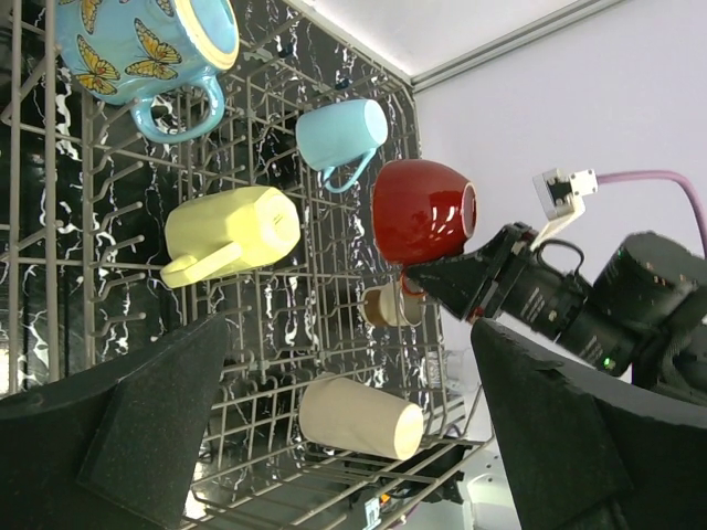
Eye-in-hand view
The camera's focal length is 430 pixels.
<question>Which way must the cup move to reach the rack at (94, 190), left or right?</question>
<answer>left</answer>
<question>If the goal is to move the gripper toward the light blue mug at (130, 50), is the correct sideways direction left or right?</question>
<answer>left</answer>
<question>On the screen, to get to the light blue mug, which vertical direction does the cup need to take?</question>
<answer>up</answer>
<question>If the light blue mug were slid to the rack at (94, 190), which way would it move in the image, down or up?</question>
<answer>down</answer>
